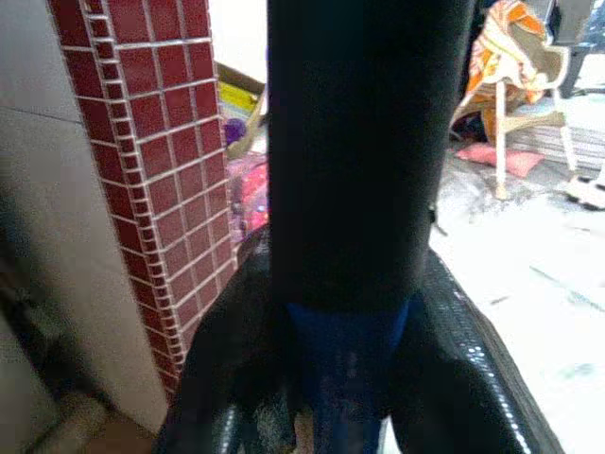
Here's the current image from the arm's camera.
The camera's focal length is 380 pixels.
camera-to-spot at pixel <384, 404> distance: 6.8 centimetres.
measured depth of the spot at pixel <190, 288>: 58.8 centimetres.
camera range to the spot at pixel <349, 436>: 7.1 centimetres.
d_depth(the spot at pixel <256, 99>, the spot at pixel <86, 43>): 63.5 centimetres.
camera depth of the spot at pixel <131, 311>: 62.5 centimetres.
